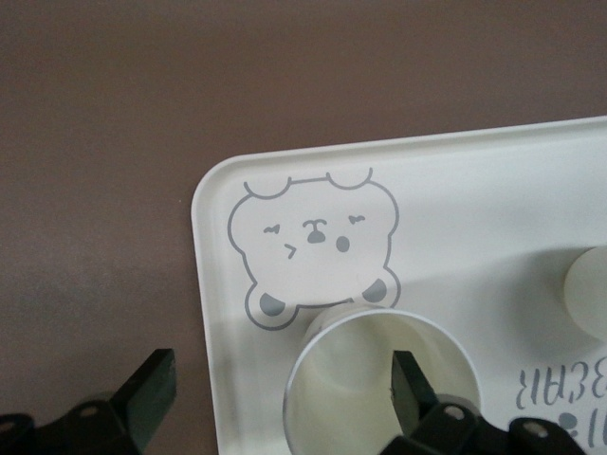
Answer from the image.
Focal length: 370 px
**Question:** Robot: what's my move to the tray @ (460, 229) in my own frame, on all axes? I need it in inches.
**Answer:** 4.1 inches to the right, 2.3 inches up, 2.7 inches forward

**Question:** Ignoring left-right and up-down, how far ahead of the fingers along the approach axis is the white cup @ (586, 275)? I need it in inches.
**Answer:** 1.9 inches

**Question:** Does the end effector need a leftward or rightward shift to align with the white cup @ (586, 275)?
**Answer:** right

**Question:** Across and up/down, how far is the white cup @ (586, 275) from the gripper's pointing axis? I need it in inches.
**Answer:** 6.7 inches to the right, 1.3 inches up

